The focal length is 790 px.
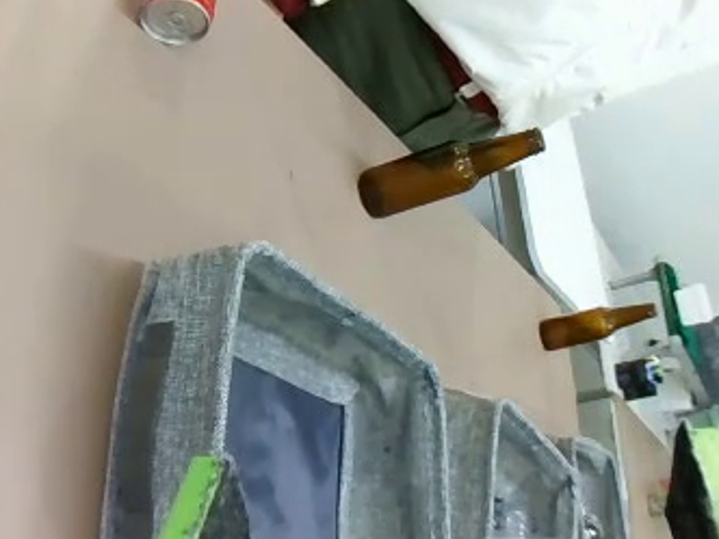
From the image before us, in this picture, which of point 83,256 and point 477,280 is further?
point 477,280

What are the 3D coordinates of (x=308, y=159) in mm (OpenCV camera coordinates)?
(-48, -105, 740)

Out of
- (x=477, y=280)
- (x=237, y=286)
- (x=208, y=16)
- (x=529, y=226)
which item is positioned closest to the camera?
(x=237, y=286)

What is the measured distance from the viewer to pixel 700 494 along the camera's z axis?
116 millimetres

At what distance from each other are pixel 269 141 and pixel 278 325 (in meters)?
0.205

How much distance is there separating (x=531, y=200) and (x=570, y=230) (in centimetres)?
34.7

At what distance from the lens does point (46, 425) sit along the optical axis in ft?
1.317

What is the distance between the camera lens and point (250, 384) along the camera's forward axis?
0.540 m

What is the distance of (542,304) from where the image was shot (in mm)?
1406

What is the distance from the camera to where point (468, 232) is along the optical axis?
1115mm

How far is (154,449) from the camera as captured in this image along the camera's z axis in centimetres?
40.8

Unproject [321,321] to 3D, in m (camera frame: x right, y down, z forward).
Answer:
(-0.026, 0.036, 0.546)

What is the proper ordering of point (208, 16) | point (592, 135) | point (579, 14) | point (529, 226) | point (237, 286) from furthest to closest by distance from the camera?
point (592, 135)
point (529, 226)
point (579, 14)
point (208, 16)
point (237, 286)

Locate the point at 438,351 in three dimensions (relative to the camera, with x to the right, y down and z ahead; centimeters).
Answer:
(9.3, 9.6, 91.2)

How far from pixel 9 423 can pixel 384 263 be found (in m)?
0.507

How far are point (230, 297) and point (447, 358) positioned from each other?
1.806 feet

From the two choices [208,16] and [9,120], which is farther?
[208,16]

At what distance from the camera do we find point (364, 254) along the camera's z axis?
802mm

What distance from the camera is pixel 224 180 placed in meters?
0.606

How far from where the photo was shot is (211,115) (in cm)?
61.1

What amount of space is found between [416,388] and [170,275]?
258 mm

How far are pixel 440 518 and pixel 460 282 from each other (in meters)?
0.474

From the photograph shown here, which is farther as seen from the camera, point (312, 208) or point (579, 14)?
point (579, 14)
